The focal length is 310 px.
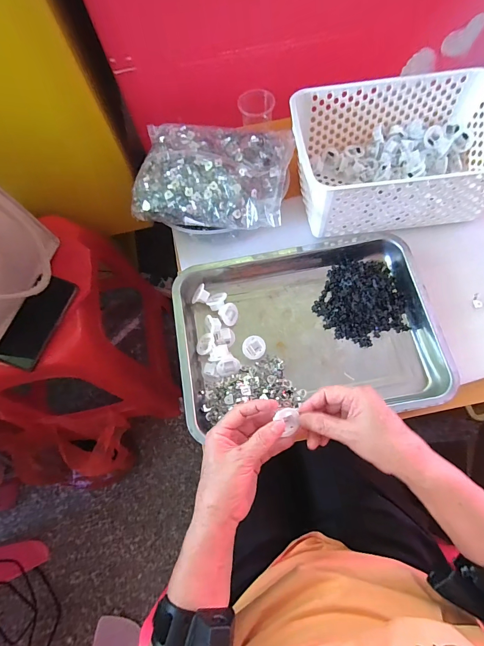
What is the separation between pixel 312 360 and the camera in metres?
0.464

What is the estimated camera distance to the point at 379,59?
0.606m

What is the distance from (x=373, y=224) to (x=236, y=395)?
35.8cm

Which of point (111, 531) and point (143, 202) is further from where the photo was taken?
point (111, 531)

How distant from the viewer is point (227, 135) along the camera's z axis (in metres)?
0.531

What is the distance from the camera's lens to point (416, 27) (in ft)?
1.886

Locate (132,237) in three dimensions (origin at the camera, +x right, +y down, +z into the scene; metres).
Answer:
(-0.412, -0.322, 1.255)

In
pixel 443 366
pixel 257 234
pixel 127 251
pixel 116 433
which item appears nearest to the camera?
pixel 443 366

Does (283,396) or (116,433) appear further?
(116,433)

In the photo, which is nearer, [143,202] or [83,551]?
[143,202]

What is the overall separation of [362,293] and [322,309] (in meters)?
0.062

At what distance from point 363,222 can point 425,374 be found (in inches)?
10.17

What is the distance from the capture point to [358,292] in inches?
18.81

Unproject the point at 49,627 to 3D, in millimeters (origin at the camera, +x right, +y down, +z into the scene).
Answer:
(-536, 853, 833)

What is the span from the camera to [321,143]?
0.597m

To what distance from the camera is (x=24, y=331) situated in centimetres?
63.4

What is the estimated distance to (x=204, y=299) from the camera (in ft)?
1.634

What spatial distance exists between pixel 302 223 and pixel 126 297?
2.903 ft

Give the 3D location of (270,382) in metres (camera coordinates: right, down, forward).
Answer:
(0.043, 0.087, 0.447)

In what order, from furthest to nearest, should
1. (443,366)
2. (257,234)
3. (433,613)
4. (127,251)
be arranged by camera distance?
(127,251) → (257,234) → (443,366) → (433,613)

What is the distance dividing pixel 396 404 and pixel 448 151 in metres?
0.455

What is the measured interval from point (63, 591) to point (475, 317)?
1.266 meters

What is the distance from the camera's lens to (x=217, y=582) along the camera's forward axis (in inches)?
11.70
